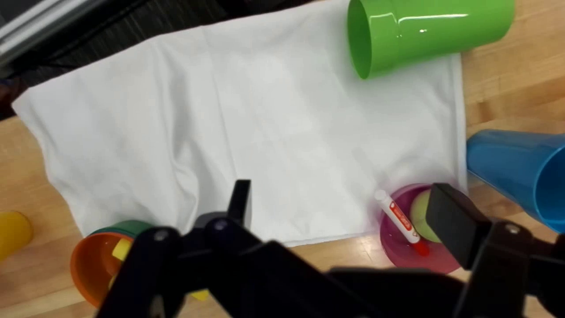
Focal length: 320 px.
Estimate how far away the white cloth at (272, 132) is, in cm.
42.3
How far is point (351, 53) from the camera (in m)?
0.402
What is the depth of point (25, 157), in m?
0.456
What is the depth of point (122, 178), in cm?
45.0
